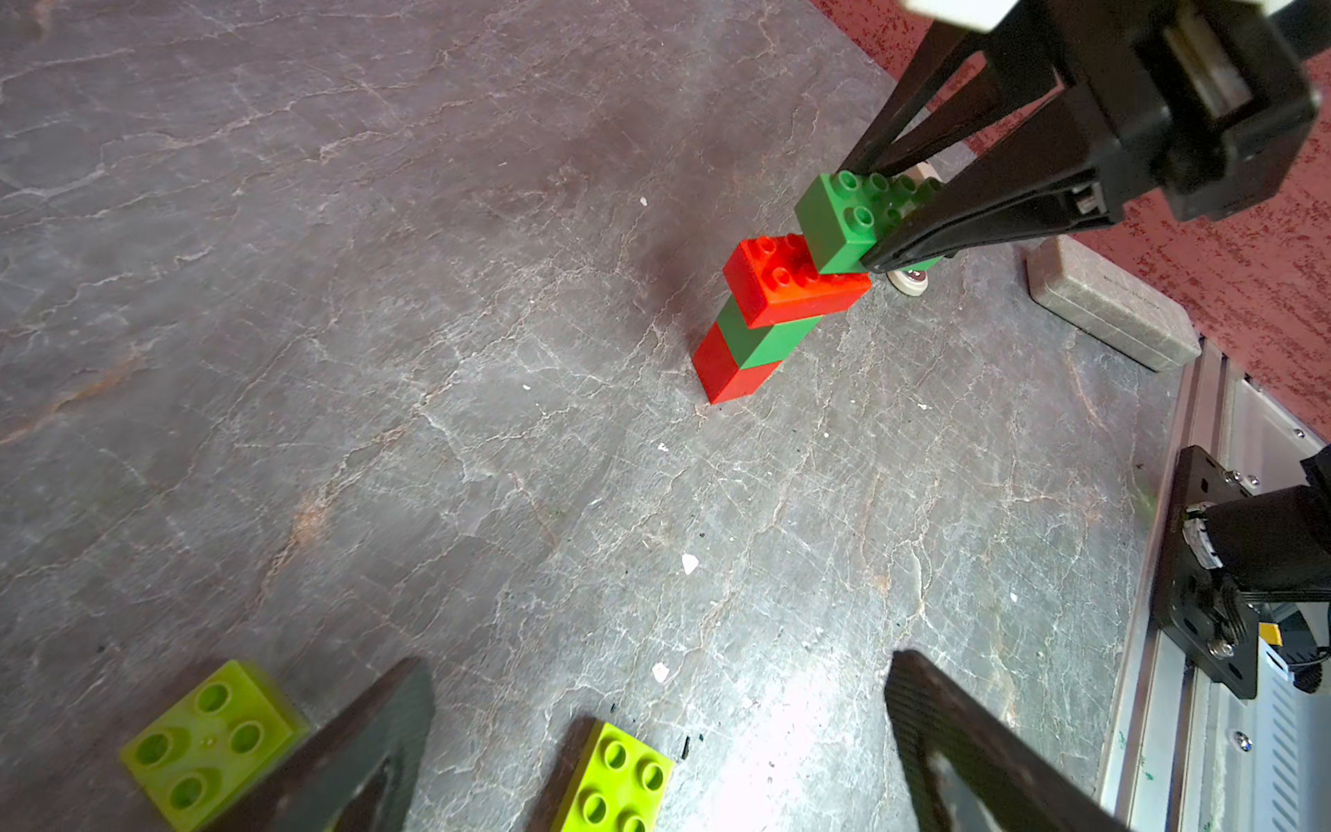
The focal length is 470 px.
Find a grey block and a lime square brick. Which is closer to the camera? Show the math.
Grey block: pixel (1107, 310), depth: about 43.5 cm
Lime square brick: pixel (209, 736), depth: about 14.4 cm
Comparison: 14.4 < 43.5
Closer: lime square brick
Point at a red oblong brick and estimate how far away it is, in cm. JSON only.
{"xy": [788, 286], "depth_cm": 19.9}
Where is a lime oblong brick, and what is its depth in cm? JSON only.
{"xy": [618, 781], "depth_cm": 17.3}
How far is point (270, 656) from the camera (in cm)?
17.2
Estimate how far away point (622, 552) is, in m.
0.23
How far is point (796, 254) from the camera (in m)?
0.21
